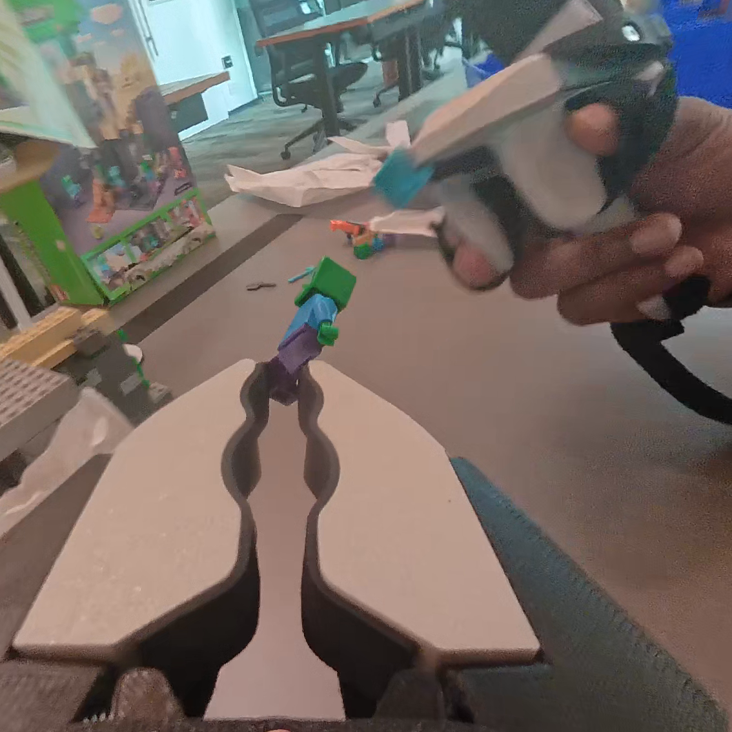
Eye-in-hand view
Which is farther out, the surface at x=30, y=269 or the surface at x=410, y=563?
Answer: The surface at x=30, y=269 sits farther back.
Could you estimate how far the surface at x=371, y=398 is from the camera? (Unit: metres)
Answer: The depth is 0.112 meters.
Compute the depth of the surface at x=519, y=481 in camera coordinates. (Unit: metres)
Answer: 0.266 meters, roughly.
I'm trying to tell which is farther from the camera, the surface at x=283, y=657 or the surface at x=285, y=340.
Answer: It would be the surface at x=283, y=657.
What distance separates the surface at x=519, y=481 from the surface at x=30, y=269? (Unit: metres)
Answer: Approximately 3.085 meters.
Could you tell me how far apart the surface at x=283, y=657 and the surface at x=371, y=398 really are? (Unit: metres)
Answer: Just about 0.148 meters.
